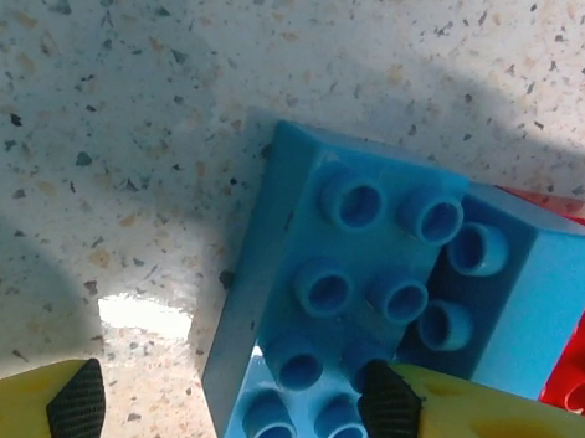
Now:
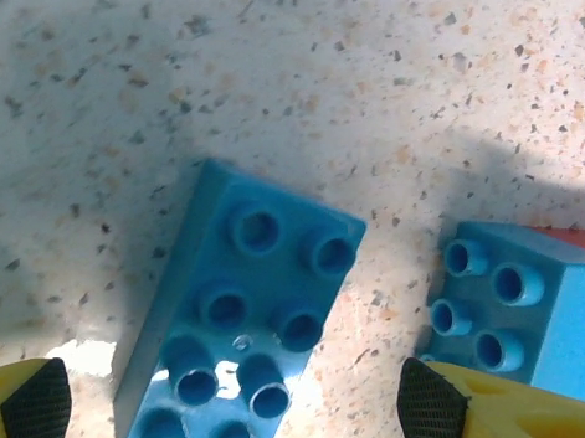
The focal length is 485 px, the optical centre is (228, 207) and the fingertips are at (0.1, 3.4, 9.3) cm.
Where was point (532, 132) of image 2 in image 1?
[550, 70]
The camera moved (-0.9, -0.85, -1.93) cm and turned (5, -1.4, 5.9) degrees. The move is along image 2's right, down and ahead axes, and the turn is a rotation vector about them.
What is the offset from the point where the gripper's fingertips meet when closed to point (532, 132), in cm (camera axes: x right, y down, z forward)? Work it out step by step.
Match in image 1: (550, 70)
Lens distortion: small
Without the rotation = (550, 70) rotated by (-5, 1.4, -5.9) degrees = (546, 80)
Parallax in y = 80 - 132 = -52 px
Pixels from centre = 80 - 207 = -127 px
Depth = (focal length * move down - pixels from centre * move ahead) / parallax = (485 * (-0.85) - (-127) * (-1.93)) / (-52) = (-412.25 - 245.11) / (-52) = -657.36 / (-52) = 12.6 cm
Right of the camera = (x - centre x) * depth / focal length = (532 - 228) * 12.6 / 485 = 7.9 cm
Down from the camera = (y - centre y) * depth / focal length = (132 - 207) * 12.6 / 485 = -1.9 cm
From the fingertips = (right, down, depth) - fingertips = (7.9, -1.9, 12.6) - (0.1, 3.4, 9.3) = (7.8, -5.3, 3.3) cm
Would the fingertips close on that exact spot? no
